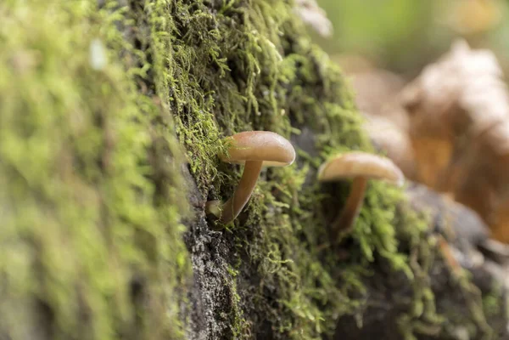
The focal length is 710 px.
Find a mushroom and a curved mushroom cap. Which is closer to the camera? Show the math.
Mushroom: at (253, 162), depth ≈ 22.4 cm
Curved mushroom cap: at (360, 168), depth ≈ 27.4 cm
Compare the depths: 22.4 < 27.4
Closer to the camera: mushroom
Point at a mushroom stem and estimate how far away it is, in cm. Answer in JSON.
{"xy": [239, 193], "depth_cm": 22.3}
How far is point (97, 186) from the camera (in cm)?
16.4
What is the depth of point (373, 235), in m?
0.301
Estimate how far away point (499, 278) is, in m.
0.334
